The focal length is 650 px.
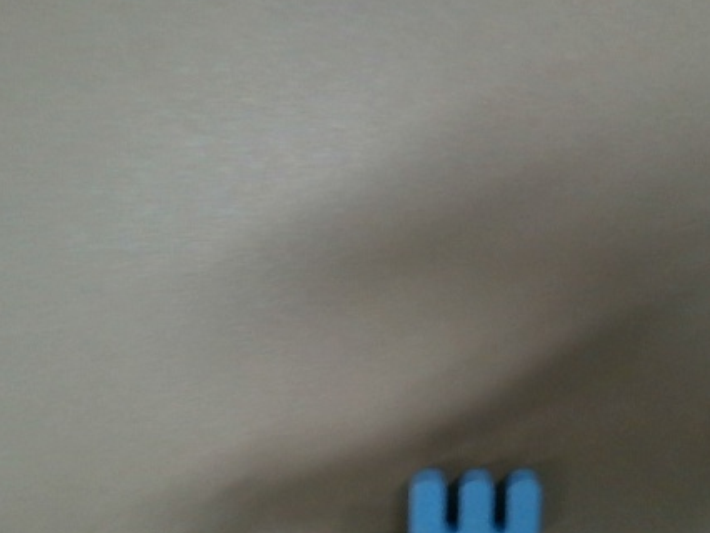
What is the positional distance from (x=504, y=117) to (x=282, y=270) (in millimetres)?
73

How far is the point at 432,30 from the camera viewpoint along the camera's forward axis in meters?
0.172

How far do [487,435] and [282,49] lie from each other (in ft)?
0.395

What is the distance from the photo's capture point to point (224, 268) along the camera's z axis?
182mm

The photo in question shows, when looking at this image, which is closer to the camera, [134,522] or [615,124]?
[615,124]

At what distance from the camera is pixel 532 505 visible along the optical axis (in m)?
0.177

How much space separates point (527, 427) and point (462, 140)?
83 mm

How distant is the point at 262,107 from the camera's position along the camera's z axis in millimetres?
177

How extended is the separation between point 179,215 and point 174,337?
0.034 meters

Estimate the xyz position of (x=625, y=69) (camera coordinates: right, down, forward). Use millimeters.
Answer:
(72, -53, 170)

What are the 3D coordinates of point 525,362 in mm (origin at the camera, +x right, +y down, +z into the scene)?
(49, 27, 179)

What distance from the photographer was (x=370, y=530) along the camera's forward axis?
0.187 m

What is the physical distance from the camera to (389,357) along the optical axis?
18.2 cm

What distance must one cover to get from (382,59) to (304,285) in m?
0.064

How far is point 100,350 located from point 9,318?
2.6cm

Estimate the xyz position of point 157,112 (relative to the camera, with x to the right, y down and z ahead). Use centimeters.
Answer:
(-5.2, -4.1, 17.9)

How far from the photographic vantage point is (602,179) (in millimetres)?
173

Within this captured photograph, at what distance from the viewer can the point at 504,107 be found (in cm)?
17.3

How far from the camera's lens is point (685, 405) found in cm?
17.7
